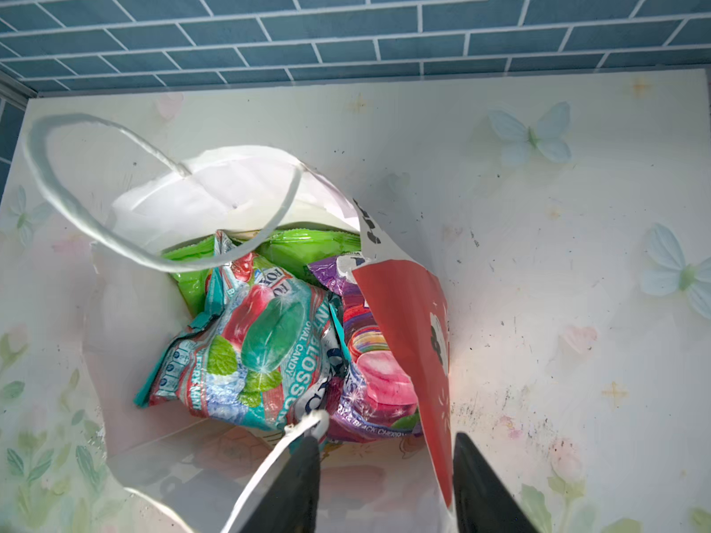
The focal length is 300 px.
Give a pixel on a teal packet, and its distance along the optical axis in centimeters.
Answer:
[265,351], 20.2 centimeters

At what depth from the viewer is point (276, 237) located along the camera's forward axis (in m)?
0.253

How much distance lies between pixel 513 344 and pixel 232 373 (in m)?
0.317

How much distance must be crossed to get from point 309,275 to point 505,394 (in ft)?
0.901

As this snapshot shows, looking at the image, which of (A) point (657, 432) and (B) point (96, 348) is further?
(A) point (657, 432)

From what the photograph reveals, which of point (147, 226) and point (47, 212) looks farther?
point (47, 212)

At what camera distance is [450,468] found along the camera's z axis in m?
0.133

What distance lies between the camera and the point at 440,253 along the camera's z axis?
0.396 meters

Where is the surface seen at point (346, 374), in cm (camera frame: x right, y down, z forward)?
(-0.5, 7.3, 21.4)

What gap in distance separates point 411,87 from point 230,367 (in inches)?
17.10

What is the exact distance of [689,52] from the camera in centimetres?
37.0

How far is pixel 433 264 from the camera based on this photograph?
0.395m

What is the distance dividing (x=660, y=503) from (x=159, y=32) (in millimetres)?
858

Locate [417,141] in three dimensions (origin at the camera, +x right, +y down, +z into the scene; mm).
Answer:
(91, -167, 435)

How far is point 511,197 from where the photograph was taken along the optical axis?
0.388 meters

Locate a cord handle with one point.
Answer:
[265, 466]

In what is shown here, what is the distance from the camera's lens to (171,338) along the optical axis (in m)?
0.218

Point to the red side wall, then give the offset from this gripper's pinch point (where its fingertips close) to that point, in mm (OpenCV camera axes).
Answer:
[404, 323], offset (18, -26, 60)

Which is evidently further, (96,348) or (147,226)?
(147,226)

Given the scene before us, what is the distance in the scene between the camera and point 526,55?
16.28 inches
